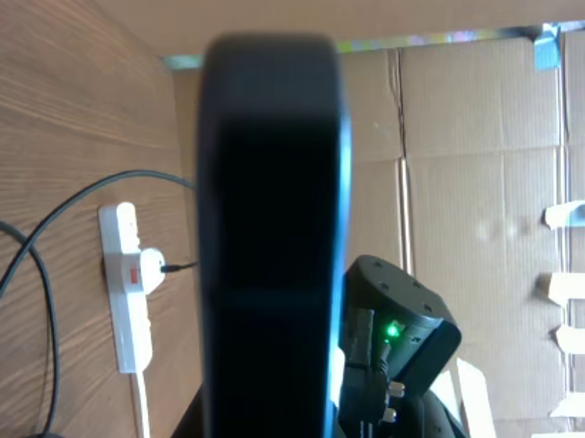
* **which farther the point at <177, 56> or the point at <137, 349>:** point at <177, 56>
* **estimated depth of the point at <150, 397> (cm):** 63.7
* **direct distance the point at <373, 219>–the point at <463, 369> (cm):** 35.5
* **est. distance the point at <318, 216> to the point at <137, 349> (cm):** 56.2
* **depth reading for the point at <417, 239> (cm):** 93.1
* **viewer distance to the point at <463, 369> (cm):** 95.1
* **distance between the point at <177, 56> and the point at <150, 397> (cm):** 58.2
